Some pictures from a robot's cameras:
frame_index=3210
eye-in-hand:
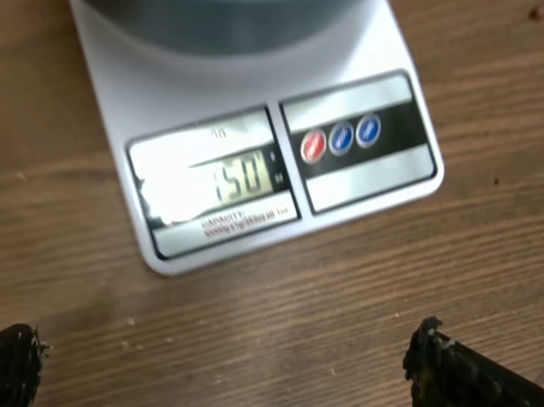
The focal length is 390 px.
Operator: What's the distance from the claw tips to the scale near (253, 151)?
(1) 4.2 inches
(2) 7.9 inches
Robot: (1) 4.2 inches
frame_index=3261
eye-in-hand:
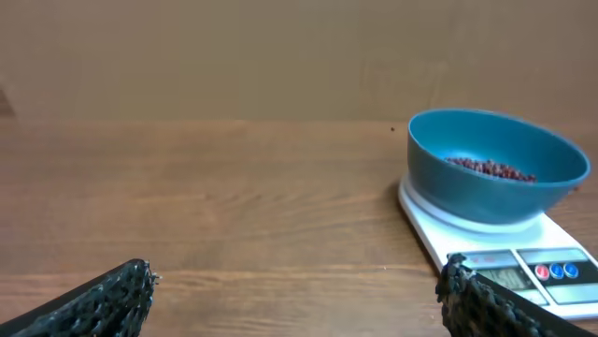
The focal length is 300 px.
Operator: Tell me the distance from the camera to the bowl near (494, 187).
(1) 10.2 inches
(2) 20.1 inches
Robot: (1) 10.2 inches
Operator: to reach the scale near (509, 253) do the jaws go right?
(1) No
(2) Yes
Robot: (2) Yes
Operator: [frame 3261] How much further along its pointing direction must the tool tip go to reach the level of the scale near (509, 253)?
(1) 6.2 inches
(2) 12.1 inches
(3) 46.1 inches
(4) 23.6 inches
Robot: (1) 6.2 inches
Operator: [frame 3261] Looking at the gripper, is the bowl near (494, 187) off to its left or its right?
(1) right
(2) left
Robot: (1) right
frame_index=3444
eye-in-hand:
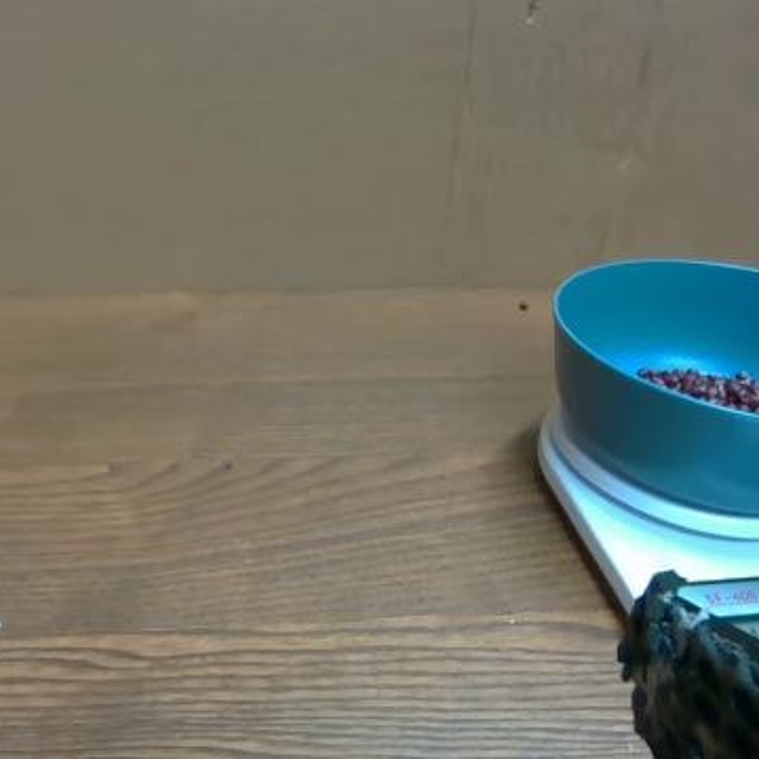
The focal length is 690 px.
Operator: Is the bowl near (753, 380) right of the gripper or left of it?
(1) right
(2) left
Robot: (1) right
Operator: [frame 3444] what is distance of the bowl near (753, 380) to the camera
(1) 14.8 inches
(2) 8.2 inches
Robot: (1) 14.8 inches
